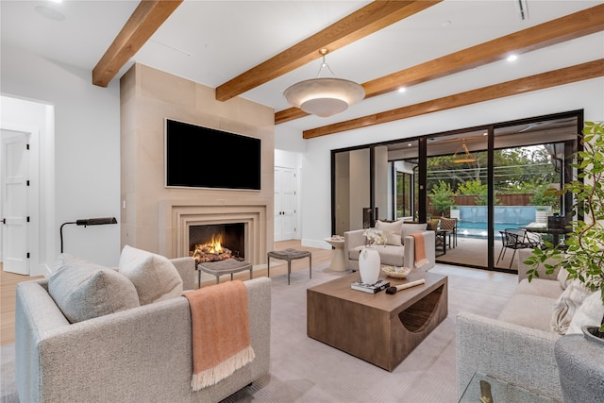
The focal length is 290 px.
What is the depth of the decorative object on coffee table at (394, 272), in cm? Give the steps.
Edge pixels: (381, 270), (410, 272)
Real size ≈ 28.4 cm
Size in the image = √((410 - 381)² + (272 - 270)²) = 29 px
Depth = focal length × real size / size in the image = 290 × 28.4 / 29 = 284.0 cm
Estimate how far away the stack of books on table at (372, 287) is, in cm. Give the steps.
Edge pixels: (350, 287), (389, 286)
Real size ≈ 33.2 cm
Size in the image = √((389 - 350)² + (287 - 286)²) = 39 px
Depth = focal length × real size / size in the image = 290 × 33.2 / 39 = 246.9 cm
